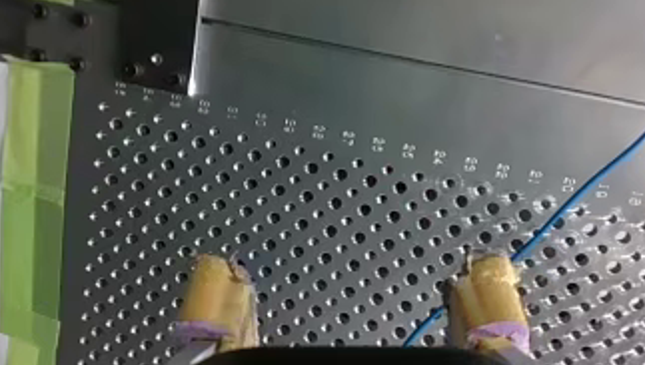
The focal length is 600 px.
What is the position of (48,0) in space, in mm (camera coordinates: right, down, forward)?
(-182, -121, 413)

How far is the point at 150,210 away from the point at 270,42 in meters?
0.146

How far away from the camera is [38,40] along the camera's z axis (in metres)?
0.420

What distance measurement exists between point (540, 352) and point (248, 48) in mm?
276

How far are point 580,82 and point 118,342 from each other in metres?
0.370

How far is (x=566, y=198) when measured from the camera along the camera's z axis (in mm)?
366

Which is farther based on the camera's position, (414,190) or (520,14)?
(414,190)

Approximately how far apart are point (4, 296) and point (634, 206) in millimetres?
453

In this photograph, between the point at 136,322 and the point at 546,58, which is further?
the point at 136,322

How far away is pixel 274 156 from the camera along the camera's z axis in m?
0.401

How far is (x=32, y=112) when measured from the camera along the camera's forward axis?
0.432 meters

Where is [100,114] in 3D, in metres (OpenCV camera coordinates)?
(-0.152, -0.047, 0.422)

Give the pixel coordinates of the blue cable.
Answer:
(620, 160)

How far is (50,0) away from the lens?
412 mm

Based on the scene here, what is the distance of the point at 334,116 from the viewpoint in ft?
1.271

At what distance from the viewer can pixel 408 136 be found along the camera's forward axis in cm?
38.0

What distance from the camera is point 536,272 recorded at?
1.247ft

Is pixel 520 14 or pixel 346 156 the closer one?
pixel 520 14
